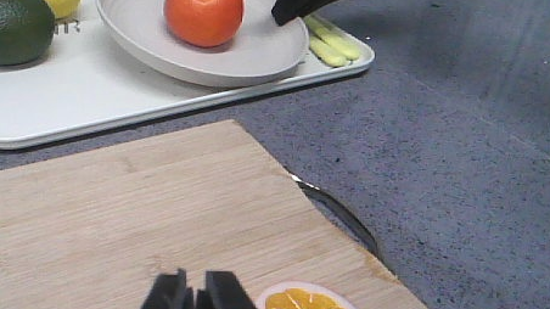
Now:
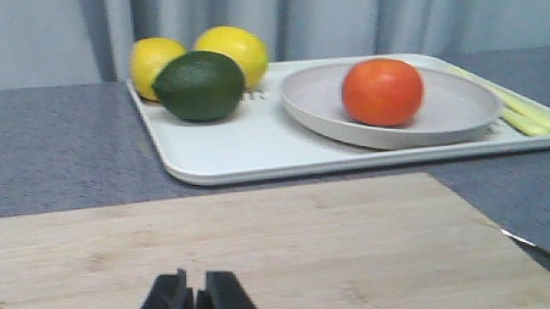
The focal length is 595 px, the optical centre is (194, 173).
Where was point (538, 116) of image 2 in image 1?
[338, 43]
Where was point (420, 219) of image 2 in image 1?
[223, 175]
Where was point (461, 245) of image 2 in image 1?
[258, 201]
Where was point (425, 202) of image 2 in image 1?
[229, 155]
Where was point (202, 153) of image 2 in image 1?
[10, 108]
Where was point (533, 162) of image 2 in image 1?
[331, 93]
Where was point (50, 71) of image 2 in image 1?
out of view
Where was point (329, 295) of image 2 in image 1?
[132, 275]
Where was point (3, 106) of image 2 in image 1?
out of view
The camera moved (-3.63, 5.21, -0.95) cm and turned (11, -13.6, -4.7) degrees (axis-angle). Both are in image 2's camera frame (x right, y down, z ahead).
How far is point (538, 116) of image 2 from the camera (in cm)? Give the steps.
Match in image 1: (338, 43)
Lens distortion: small
Corrected for the turn = (338, 43) rotated by (-11, 13.6, 4.7) degrees = (501, 172)
Shift in y = 172 − 116 = 56 px
Pixels from centre = 172 − 173 = -1 px
Depth = (focal length × move down − pixels from centre × move ahead) / shift = (595 × 5.21 − (-1) × (-0.95)) / 56 = (3099.95 − 0.95) / 56 = 3099 / 56 = 55.3 cm
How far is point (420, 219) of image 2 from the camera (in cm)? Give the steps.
Match in image 1: (223, 175)
Lens distortion: small
Corrected for the turn = (223, 175) rotated by (-11, 13.6, 4.7) degrees = (366, 302)
Shift in y = 302 − 219 = 83 px
Pixels from centre = 302 − 173 = 129 px
Depth = (focal length × move down − pixels from centre × move ahead) / shift = (595 × 5.21 − 129 × (-0.95)) / 83 = (3099.95 − (-122.55)) / 83 = 3222.5 / 83 = 38.8 cm
